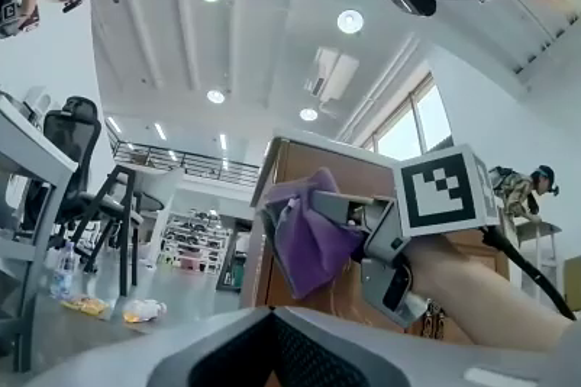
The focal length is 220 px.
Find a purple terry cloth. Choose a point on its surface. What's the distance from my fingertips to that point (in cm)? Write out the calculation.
Where the fingertips would meet: pixel (286, 301), depth ≈ 11.0 cm
Purple terry cloth: pixel (312, 248), depth ≈ 27.3 cm
Forward = object depth − fingertip depth = 27.3 − 11.0 = 16.3 cm
Right of the fingertips ≈ 4.4 cm
Down from the fingertips ≈ 0.7 cm
Straight-line distance = √(forward² + right² + down²) = √(16.3² + 4.4² + 0.7²) = 16.9 cm
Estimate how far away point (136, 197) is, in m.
1.396
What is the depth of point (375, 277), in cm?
19.8
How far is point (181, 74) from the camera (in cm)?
589.5
